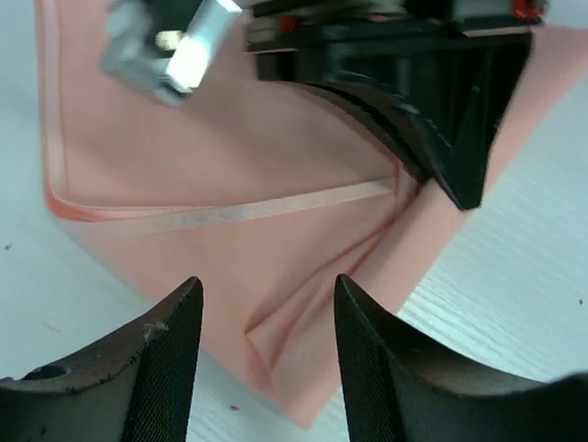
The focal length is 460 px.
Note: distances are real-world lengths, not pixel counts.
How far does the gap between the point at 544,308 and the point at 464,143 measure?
0.320 feet

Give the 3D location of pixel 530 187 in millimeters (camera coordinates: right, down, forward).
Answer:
(124, -17, 247)

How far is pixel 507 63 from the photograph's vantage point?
0.628 feet

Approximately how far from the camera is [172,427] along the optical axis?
0.337 ft

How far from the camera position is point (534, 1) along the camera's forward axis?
174 mm

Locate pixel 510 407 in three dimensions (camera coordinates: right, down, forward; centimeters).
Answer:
(2.1, 1.8, 4.4)

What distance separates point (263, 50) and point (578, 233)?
18.7 centimetres

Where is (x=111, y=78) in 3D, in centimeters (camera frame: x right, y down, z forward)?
(-9.9, -7.7, 24.4)

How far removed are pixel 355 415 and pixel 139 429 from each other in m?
0.053

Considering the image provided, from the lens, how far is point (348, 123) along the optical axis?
247 millimetres

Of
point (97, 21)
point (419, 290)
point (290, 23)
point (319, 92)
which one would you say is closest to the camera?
point (290, 23)

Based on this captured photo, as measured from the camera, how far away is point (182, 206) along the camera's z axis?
23.2cm

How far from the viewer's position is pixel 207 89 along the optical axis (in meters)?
0.246

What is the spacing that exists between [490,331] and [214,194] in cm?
15.3

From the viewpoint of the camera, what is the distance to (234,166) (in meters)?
0.238

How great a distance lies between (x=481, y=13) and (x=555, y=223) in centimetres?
12.9

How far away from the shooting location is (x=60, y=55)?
0.804 feet

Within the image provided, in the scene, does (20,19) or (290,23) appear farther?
(20,19)

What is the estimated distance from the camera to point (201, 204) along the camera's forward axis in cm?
23.3

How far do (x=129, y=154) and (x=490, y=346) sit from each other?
20.6 cm

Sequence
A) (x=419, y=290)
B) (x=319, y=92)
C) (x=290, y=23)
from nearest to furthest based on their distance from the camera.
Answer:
(x=290, y=23) < (x=319, y=92) < (x=419, y=290)
